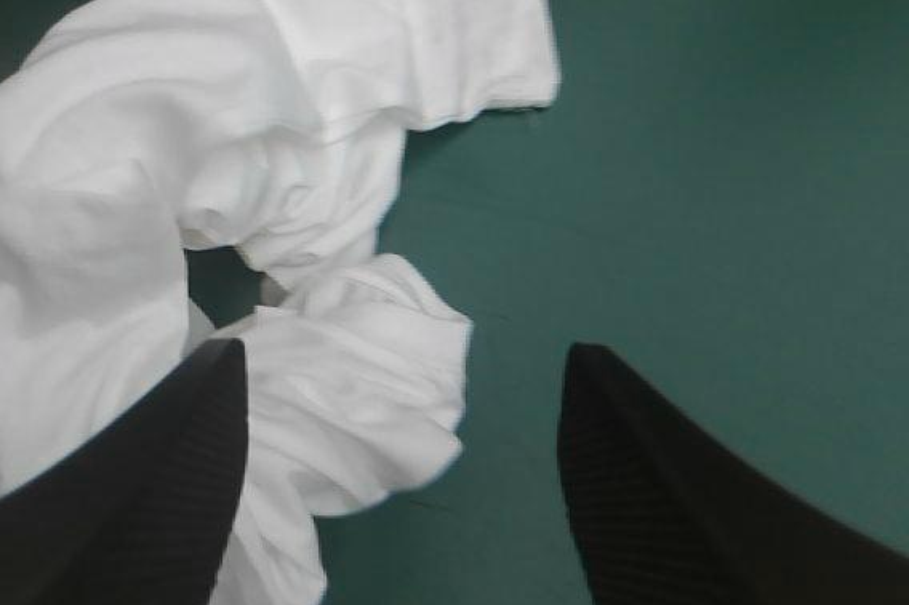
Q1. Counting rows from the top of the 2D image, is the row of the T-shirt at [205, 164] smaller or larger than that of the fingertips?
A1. Smaller

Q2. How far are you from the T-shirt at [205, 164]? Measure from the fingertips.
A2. About 13.4 cm

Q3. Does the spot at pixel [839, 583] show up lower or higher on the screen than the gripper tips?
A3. Lower

